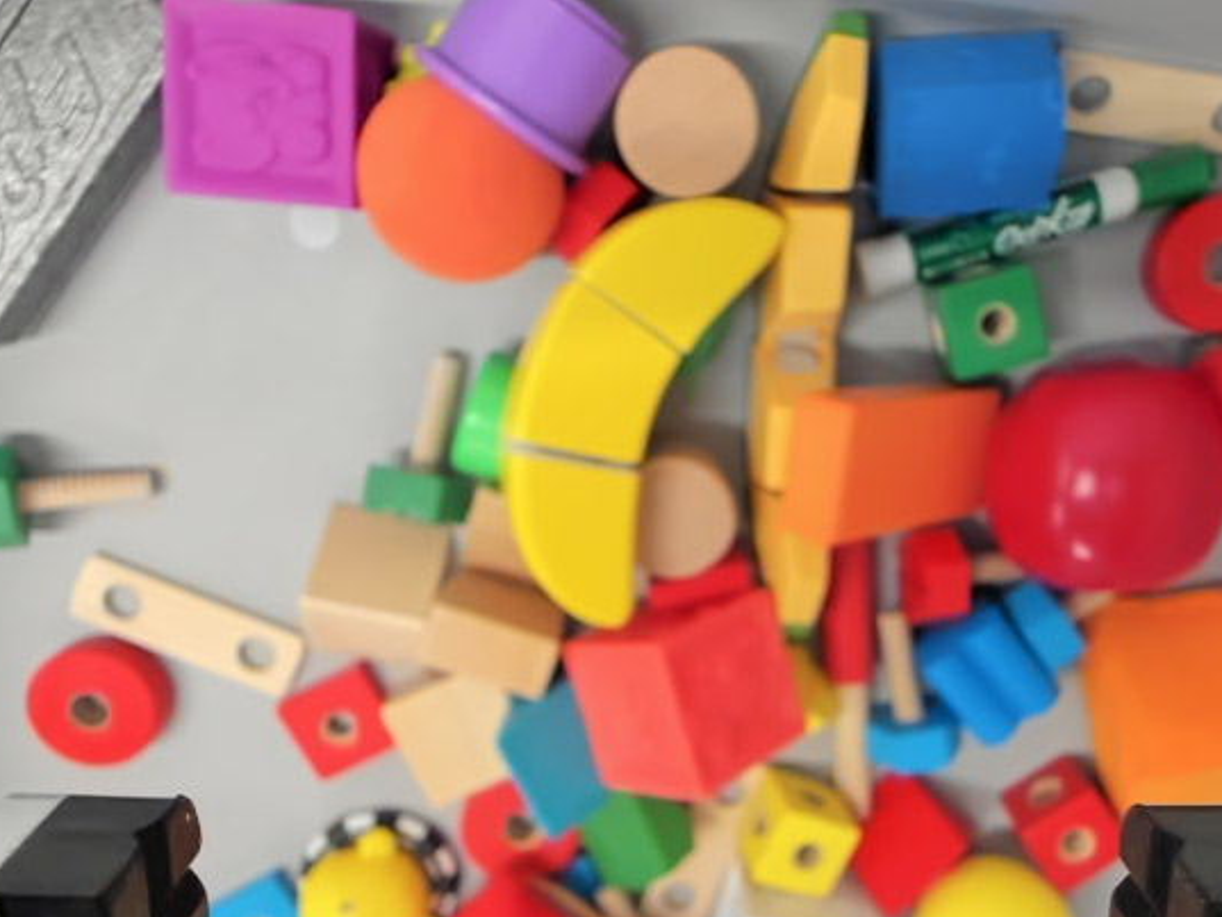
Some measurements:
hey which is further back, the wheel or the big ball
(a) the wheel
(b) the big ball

(a)

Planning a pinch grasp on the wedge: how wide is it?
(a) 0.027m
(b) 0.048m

(b)

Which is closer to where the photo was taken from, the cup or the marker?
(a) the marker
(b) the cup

(b)

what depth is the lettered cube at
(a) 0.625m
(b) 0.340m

(b)

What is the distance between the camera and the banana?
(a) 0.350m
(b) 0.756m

(a)

